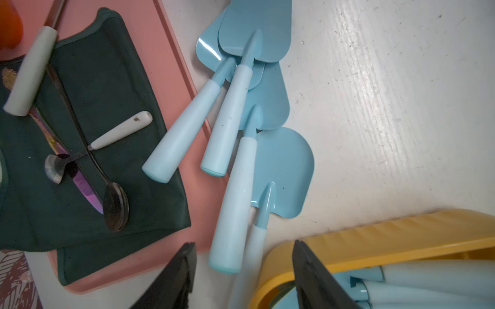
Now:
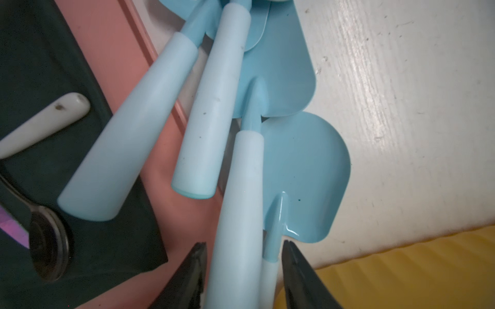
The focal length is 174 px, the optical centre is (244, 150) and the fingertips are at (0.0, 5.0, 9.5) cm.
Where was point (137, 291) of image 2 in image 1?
[168, 248]
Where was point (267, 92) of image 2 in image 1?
[262, 114]
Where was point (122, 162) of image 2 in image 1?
[176, 150]
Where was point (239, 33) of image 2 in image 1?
[244, 81]
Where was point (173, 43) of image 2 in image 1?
[207, 86]
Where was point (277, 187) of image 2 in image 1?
[267, 178]
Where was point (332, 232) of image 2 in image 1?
[304, 212]
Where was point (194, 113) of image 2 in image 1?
[216, 125]
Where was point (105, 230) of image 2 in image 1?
[152, 201]
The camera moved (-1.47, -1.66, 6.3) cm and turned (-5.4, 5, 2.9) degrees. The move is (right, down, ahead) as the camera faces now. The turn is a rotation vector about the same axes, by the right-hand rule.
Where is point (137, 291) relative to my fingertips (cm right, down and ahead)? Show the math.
In image 1: (168, 248)
Lens distortion: small
With the camera's turn undone = (168, 248) rotated by (5.4, -5, -2.9) degrees = (158, 235)
Disparity in y = 235 - 291 = -56 px
Pixels from centre = 235 - 150 = 85 px
Depth = (focal length * move down - pixels from centre * move ahead) / disparity = (174 * (-1.66) - 85 * 6.3) / (-56) = (-288.84 - 535.5) / (-56) = -824.34 / (-56) = 14.7 cm
Right of the camera ~ -9.0 cm
Down from the camera ~ 11.2 cm
From the fingertips = (right, down, depth) - fingertips = (-9.0, 11.2, 14.7) - (0.0, 5.0, 9.5) = (-9.0, 6.2, 5.2) cm
Would the fingertips close on that exact spot? no
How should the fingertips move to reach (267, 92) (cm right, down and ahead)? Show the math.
In image 1: (262, 114)
Lens distortion: small
With the camera's turn undone = (262, 114) rotated by (5.4, -5, -2.9) degrees = (245, 96)
Disparity in x = 245 - 267 = -22 px
Pixels from centre = 245 - 244 = 1 px
Depth = (focal length * move right - pixels from centre * move ahead) / disparity = (174 * (-1.47) - 1 * 6.3) / (-22) = (-255.78 - 6.3) / (-22) = -262.08 / (-22) = 11.9 cm
Right of the camera ~ 1.6 cm
Down from the camera ~ -3.7 cm
From the fingertips = (right, down, depth) - fingertips = (1.6, -3.7, 11.9) - (0.0, 5.0, 9.5) = (1.6, -8.7, 2.4) cm
Would the fingertips close on that exact spot? no
